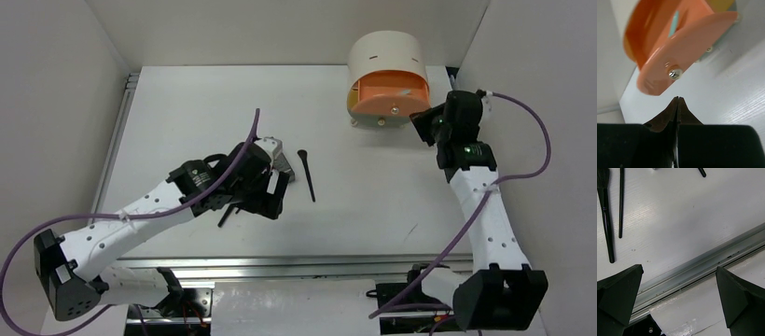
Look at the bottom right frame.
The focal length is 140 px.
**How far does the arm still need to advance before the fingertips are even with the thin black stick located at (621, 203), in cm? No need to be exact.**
17 cm along the approach axis.

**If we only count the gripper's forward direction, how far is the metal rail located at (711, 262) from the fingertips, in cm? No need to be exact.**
That'd be 13 cm.

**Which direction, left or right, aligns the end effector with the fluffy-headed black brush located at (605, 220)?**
For the fluffy-headed black brush located at (605, 220), it's left.

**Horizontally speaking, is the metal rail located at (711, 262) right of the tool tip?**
Yes

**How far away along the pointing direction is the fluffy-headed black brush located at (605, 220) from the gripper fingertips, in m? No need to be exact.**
About 0.14 m, forward only.

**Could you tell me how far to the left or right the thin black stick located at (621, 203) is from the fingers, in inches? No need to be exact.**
Roughly 5 in left.

